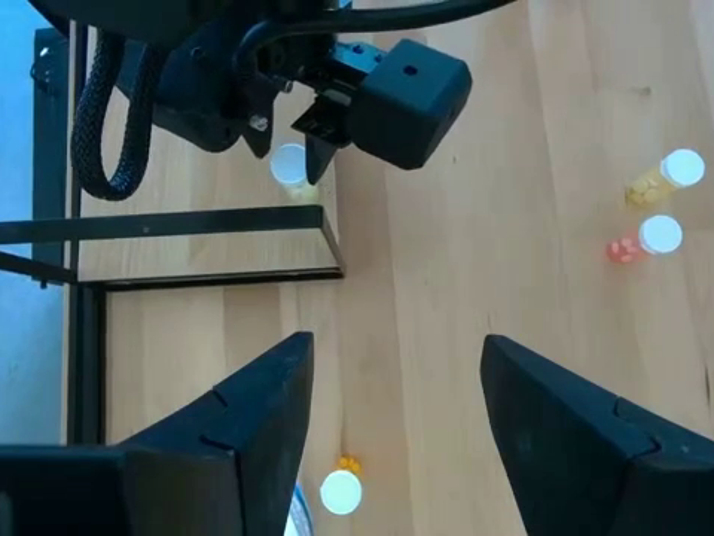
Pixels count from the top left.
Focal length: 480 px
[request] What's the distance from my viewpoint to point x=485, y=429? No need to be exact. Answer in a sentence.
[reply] It's roughly 38 cm from the lens.
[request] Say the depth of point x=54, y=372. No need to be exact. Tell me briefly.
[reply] Estimated at 113 cm.
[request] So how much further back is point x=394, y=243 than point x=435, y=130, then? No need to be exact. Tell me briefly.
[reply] Around 19 cm, I think.
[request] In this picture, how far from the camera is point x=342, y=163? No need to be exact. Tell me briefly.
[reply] Estimated at 42 cm.
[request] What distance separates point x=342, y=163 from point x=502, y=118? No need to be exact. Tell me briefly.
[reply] approx 15 cm
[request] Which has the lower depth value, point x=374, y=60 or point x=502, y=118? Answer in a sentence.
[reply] Point x=374, y=60 is closest.
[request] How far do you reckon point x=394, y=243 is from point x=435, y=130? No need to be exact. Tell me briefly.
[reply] 19 cm
